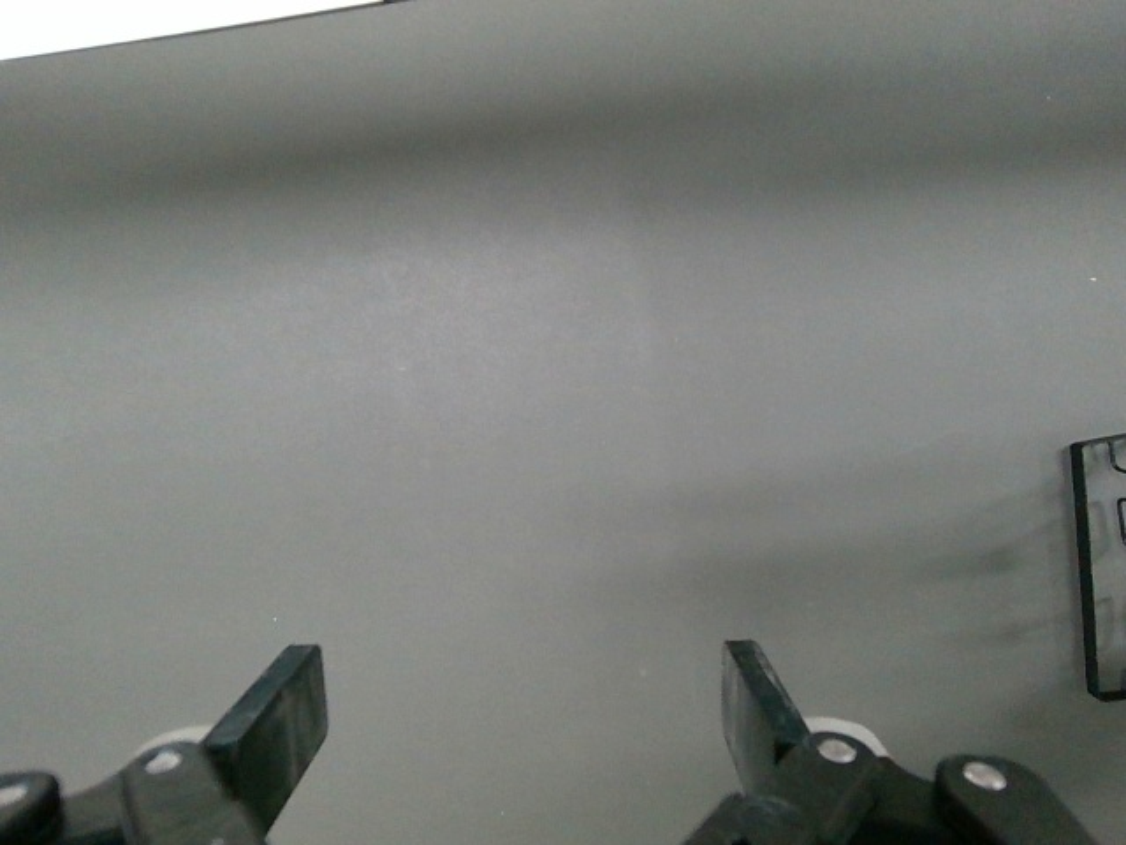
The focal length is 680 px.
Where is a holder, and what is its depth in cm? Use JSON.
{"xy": [1100, 564], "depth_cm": 57.7}
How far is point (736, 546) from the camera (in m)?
0.59
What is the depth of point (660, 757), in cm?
60.6
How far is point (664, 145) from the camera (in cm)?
55.6
